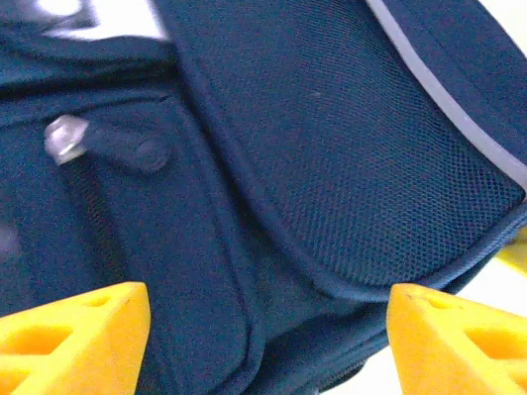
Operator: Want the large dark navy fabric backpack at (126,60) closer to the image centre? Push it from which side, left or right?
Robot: Left.
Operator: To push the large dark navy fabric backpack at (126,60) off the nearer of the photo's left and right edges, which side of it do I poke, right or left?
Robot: Right.
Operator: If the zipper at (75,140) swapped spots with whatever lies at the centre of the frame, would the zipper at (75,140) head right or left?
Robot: Right.
